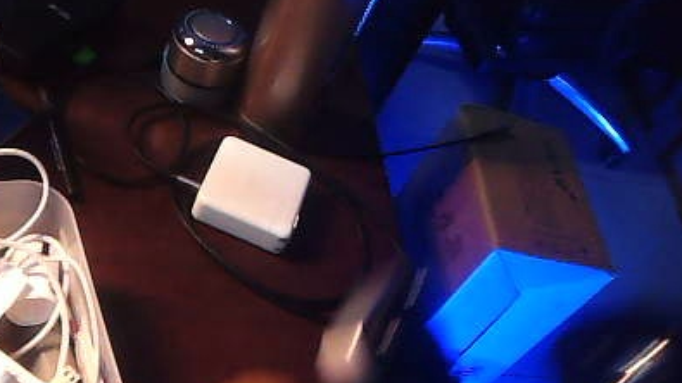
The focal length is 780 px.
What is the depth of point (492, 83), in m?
2.220
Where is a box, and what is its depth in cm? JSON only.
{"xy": [510, 245], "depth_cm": 65.6}
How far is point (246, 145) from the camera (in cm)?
64.5
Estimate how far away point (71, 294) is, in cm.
49.0
